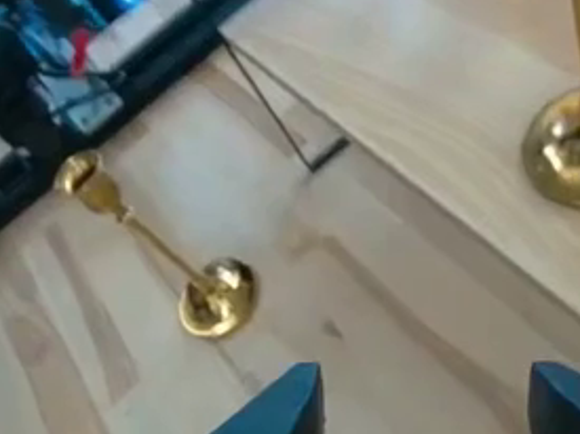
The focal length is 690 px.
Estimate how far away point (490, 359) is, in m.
0.42
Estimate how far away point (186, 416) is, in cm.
48.3
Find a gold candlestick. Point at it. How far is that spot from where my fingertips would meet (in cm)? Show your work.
Where the fingertips would meet: pixel (443, 399), depth ≈ 10.9 cm
Gold candlestick: pixel (218, 304), depth ≈ 51.2 cm
Forward = object depth - fingertip depth = 51.2 - 10.9 = 40.3 cm
Right of the fingertips ≈ -12.9 cm
Down from the fingertips ≈ -0.2 cm
Distance = sqrt(forward^2 + right^2 + down^2) = sqrt(40.3^2 + (-12.9)^2 + (-0.2)^2) = 42.3 cm
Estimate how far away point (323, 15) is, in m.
0.41
